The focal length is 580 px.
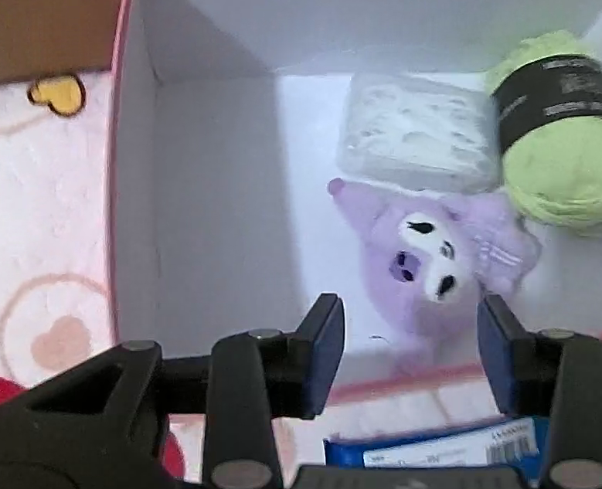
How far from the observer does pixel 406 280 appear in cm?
28.5

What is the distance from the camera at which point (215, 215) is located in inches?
12.75

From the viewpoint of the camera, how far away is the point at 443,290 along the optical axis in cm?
28.3

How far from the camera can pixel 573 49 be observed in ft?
0.981

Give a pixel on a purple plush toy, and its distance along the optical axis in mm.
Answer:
[439, 258], 287 mm

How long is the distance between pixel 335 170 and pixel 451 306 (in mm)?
109

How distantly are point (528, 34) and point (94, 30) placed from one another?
0.269 metres

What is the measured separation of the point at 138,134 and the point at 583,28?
0.280 meters

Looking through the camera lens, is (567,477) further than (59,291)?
No

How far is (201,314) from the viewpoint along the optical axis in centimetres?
30.6

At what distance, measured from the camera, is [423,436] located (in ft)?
0.936

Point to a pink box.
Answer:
[127, 130]

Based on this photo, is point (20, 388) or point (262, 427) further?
point (20, 388)

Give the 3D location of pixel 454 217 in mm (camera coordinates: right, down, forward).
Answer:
(83, -14, 304)

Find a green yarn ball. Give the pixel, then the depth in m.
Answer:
[559, 142], 0.287 m

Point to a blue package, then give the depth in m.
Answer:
(439, 447), 0.279 m

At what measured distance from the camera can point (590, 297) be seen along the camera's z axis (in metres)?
0.324

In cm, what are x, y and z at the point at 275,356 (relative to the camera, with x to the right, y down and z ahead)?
(-0.5, 2.2, 11.1)

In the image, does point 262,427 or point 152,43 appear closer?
point 262,427

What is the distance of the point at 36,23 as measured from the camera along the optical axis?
0.956 ft

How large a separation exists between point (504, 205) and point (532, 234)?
0.130ft
